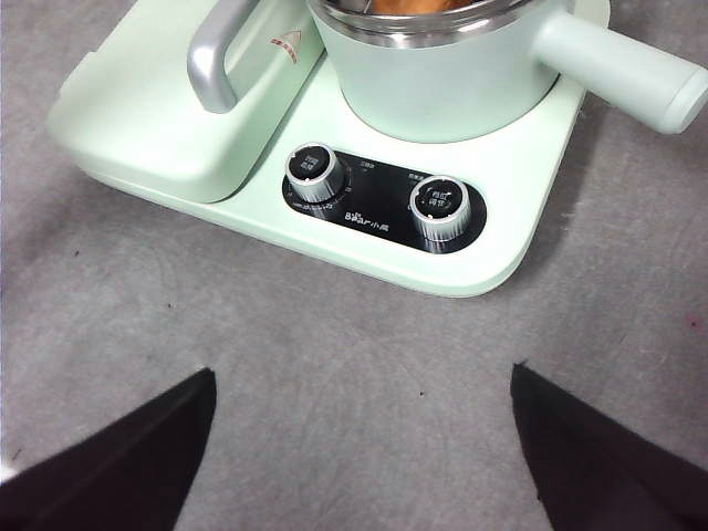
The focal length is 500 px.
What's the distance to pixel (638, 187) from the camera position? (in metres)
Estimated at 0.335 meters.
What's the distance to pixel (191, 423) from the camera position? (in metres)
Estimated at 0.107 meters.
What's the distance to pixel (75, 40) from the camera position? (in metres)
Estimated at 0.560 meters.
What's the distance to pixel (509, 183) from the camera position? (in metres)
Estimated at 0.295 meters.
What's the distance to pixel (139, 237) from the camera position? (in metres)
Estimated at 0.414 meters.
What's the distance to pixel (529, 84) from the camera position? (in metres)
Estimated at 0.292 meters.
how far away is pixel (107, 408) from the camera in this shot
(in metres)
It's roughly 0.351 meters from the lens.
How distant is pixel (638, 187) from pixel (107, 408)? (in metres)
About 0.394 meters, straight-line.
